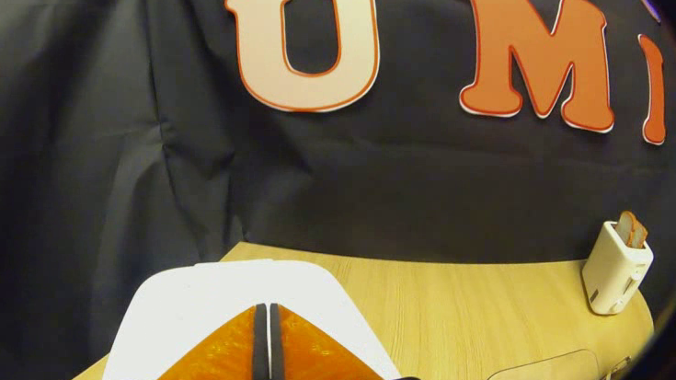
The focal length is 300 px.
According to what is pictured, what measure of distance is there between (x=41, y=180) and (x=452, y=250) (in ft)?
2.999

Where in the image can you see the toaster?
(613,269)

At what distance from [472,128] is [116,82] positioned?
78.9cm

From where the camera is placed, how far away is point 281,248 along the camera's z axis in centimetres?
75.0

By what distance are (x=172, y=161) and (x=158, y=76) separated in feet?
0.873

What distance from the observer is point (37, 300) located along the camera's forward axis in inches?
13.55

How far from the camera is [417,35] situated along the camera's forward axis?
431 mm

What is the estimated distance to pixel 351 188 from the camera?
0.596 meters

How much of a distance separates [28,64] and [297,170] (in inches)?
26.17

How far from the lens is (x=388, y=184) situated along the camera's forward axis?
573 mm

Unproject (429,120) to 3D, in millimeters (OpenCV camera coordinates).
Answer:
(166, -133, 493)

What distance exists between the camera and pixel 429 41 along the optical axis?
43.0 centimetres

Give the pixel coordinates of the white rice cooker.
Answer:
(191, 302)

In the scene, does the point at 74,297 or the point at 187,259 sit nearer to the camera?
the point at 74,297

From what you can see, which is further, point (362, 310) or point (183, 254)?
point (183, 254)

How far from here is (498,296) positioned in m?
0.534

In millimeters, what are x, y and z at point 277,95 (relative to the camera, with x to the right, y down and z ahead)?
(-115, -216, 551)

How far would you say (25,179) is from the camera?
33.4 centimetres

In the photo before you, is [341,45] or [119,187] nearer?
[341,45]
